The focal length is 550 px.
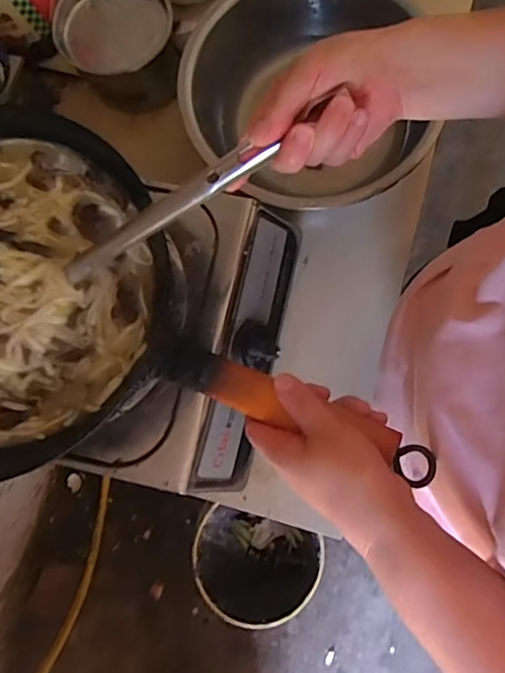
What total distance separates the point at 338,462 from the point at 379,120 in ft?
0.728

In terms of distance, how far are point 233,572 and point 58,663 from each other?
42.8 centimetres

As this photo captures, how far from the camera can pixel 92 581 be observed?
4.322 ft

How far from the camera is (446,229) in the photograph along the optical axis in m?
1.318

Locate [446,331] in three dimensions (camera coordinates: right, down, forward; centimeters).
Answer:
(12.6, -0.4, 34.5)

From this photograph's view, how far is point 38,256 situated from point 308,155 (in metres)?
0.242

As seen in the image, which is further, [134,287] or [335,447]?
[134,287]

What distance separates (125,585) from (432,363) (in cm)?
117.5

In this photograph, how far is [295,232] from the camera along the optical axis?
23.63 inches

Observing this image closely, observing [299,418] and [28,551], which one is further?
[28,551]

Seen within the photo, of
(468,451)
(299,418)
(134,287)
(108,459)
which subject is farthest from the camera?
(108,459)

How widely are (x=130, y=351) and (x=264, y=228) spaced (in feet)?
0.612

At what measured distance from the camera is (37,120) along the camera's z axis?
0.471 m

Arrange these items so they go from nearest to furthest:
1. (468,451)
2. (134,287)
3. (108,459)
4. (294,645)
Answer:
(468,451) < (134,287) < (108,459) < (294,645)

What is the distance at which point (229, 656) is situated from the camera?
1.310 m

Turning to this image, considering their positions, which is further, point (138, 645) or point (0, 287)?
point (138, 645)

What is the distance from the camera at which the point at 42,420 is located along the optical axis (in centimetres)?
49.2

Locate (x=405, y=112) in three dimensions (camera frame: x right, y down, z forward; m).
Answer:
(0.105, -0.154, 0.352)

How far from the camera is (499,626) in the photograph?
297mm

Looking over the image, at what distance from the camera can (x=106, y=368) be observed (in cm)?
48.9

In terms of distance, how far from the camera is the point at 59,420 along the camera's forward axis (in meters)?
0.492

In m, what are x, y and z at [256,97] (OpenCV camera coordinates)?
(0.006, -0.305, 0.671)

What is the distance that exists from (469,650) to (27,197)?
1.546 ft
